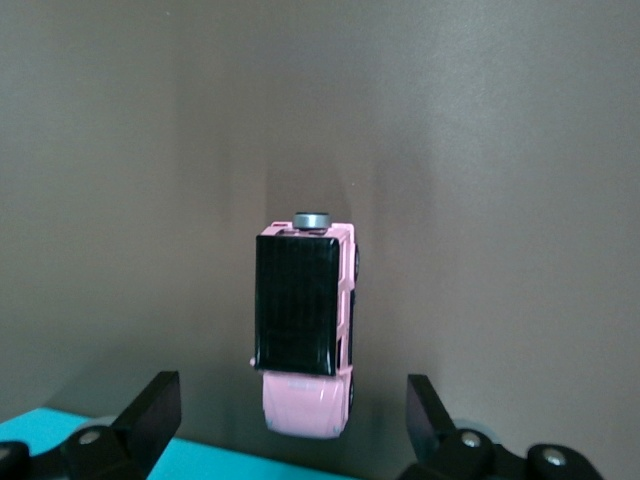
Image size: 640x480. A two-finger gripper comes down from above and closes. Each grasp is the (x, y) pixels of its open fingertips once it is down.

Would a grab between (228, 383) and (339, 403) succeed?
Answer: No

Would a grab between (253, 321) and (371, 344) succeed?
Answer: Yes

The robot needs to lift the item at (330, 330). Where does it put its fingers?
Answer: [[252, 315], [371, 322]]

